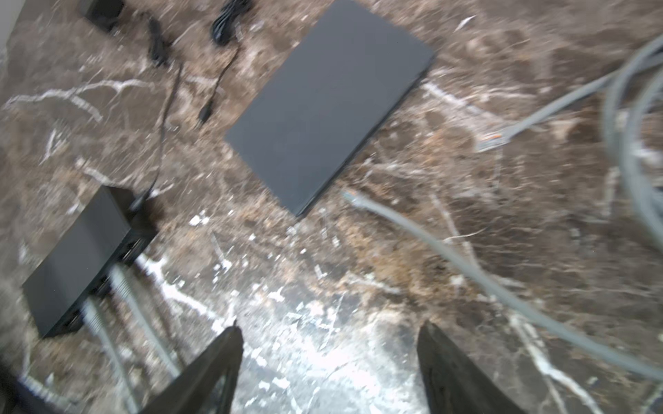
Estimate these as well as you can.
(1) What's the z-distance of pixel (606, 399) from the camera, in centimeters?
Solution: Roughly 13.6 centimeters.
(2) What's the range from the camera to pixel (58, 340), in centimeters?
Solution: Close to 25.5 centimeters.
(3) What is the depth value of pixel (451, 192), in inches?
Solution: 6.9 inches, roughly.
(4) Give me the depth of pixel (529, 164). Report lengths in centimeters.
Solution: It's about 16.5 centimeters away.
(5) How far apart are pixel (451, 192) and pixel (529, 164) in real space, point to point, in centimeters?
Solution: 5.5 centimeters
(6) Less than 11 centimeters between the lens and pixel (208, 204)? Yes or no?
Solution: no
